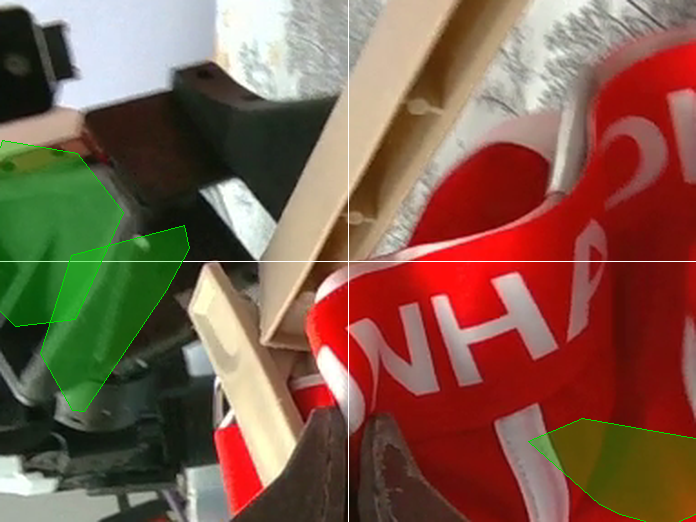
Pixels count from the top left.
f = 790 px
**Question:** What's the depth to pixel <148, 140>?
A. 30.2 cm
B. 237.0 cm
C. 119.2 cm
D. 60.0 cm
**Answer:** A

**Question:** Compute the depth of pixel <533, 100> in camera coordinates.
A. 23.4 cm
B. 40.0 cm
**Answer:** A

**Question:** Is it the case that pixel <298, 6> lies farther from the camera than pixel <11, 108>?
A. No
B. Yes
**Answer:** B

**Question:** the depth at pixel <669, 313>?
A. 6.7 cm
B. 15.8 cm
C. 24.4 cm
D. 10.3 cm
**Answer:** B

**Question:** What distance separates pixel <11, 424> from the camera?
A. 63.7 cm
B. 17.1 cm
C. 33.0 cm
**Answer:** C

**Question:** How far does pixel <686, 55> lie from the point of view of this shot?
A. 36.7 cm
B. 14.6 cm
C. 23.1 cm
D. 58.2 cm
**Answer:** B

